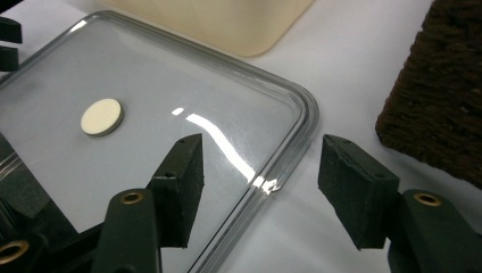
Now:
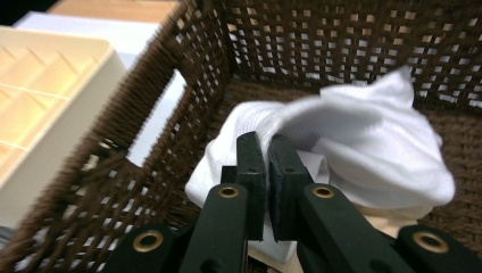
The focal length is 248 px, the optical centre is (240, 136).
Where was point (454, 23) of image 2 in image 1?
out of view
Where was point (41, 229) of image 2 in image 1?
out of view
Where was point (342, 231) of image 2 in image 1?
on the gripper
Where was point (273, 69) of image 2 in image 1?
out of view
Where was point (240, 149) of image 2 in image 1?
on the gripper
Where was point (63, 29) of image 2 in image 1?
out of view
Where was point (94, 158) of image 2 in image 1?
out of view
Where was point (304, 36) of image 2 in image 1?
out of view
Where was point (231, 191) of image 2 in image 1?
on the gripper
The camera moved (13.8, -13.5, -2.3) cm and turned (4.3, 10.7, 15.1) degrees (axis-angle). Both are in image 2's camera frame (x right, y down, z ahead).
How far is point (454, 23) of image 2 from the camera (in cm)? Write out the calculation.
Same point in image 1: out of view, so can't triangulate
Estimated depth ≈ 17.8 cm
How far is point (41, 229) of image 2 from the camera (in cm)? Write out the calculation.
Same point in image 1: out of view, so can't triangulate
Estimated depth ≈ 11.2 cm
